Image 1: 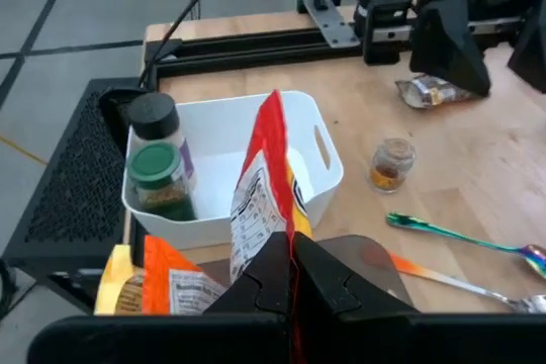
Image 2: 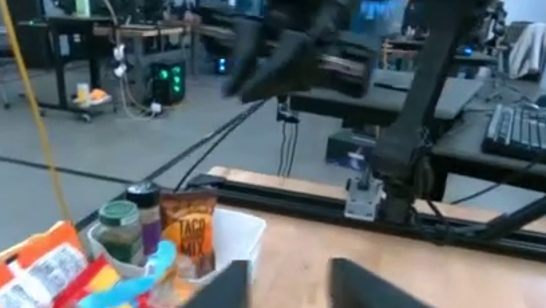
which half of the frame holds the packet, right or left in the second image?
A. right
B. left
B. left
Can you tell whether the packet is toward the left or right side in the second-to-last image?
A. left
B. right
B. right
